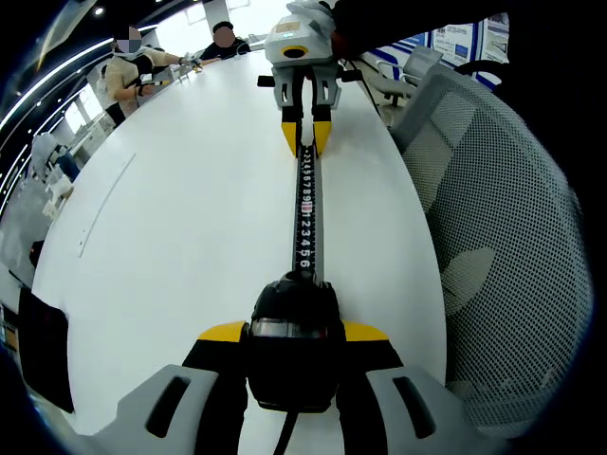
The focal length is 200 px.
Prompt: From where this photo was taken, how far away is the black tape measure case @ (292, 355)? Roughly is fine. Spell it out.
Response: three inches

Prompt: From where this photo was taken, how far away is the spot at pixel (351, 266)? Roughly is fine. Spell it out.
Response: seven inches

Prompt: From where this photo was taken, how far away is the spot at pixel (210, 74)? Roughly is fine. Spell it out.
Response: twenty-nine inches

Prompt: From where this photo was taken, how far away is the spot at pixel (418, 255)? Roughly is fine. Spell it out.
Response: seven inches

